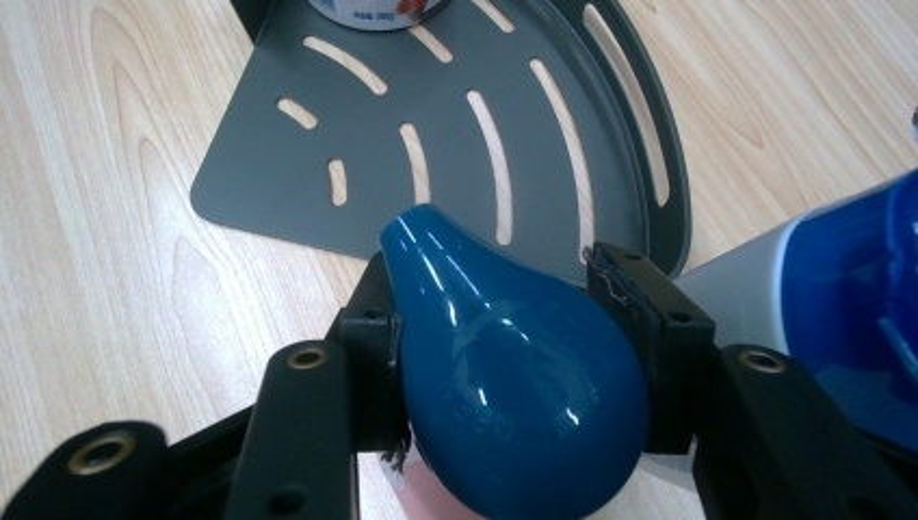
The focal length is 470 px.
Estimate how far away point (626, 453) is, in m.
0.071
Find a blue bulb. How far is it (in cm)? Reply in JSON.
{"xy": [525, 375], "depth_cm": 7.1}
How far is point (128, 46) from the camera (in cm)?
25.1
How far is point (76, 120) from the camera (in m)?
0.237
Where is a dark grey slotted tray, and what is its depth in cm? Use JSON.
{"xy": [263, 185], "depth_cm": 23.0}
